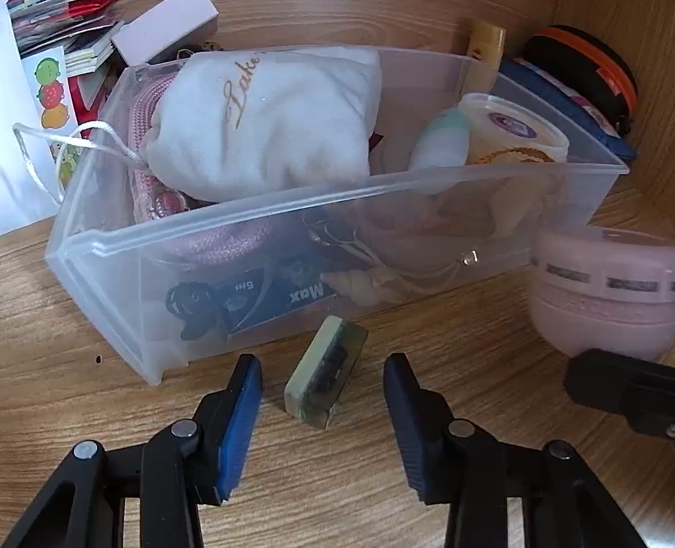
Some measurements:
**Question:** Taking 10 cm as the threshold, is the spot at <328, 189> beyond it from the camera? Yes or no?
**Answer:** No

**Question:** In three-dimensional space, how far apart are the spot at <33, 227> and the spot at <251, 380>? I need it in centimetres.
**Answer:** Around 20.7 cm

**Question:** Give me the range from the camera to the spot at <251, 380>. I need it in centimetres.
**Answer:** Around 10.3 cm

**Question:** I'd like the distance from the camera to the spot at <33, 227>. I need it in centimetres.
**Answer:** Around 16.9 cm

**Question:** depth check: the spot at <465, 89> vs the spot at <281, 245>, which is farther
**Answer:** The spot at <465, 89>

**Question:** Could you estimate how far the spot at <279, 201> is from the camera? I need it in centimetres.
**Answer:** Around 8.0 cm

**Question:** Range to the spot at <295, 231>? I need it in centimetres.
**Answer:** Around 9.0 cm

